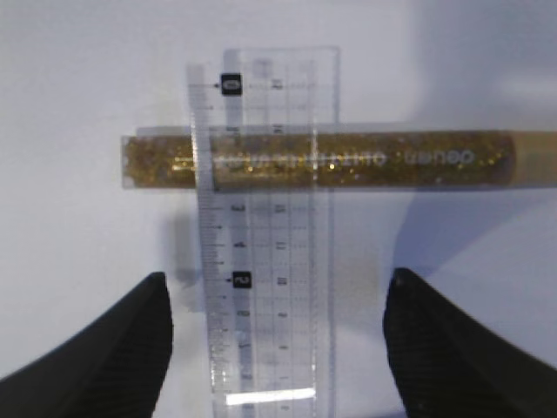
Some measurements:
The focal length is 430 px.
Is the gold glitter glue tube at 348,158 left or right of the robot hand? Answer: Right
